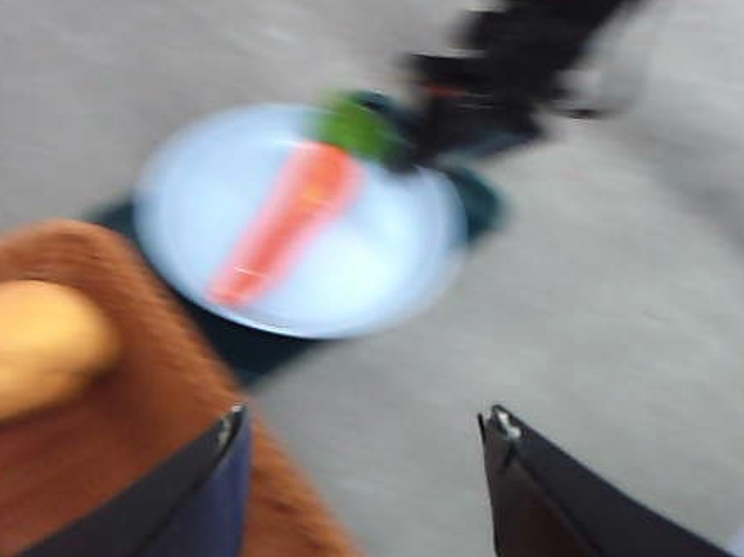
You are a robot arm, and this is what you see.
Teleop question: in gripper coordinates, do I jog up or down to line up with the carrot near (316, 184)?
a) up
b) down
b
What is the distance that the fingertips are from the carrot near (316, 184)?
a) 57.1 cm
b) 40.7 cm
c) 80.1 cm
b
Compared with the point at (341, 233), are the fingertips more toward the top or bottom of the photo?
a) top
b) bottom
b
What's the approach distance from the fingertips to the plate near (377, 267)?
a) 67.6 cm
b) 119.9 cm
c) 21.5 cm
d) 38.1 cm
d
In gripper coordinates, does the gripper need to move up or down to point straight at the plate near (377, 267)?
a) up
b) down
b
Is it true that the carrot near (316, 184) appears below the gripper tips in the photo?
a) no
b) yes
a
